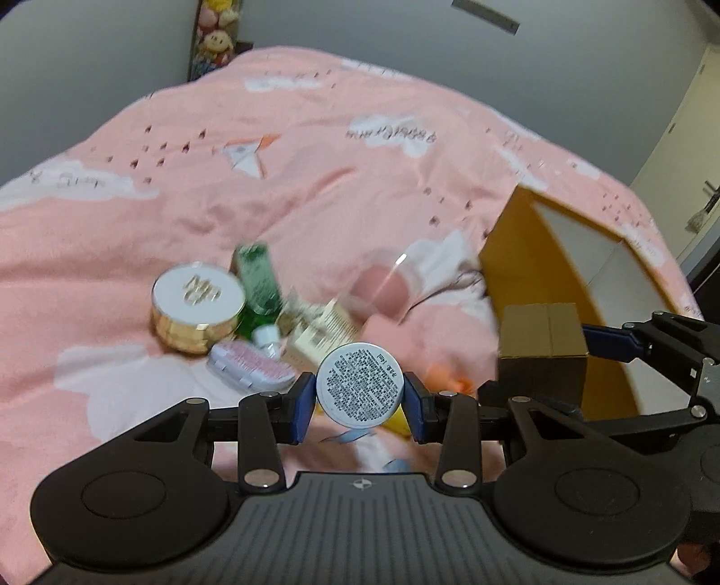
- Locate a pink bedspread and estimate the distance from the camera (inches).
- (270,180), 15 inches
- Depth estimate for pixel (241,428), please. (Unit: inches) Roughly is fine.
- about 3 inches
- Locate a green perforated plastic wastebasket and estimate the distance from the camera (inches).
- green perforated plastic wastebasket not visible
- For this image, determine the depth of pixel (501,84). (Unit: inches) Roughly is fine.
- about 65 inches
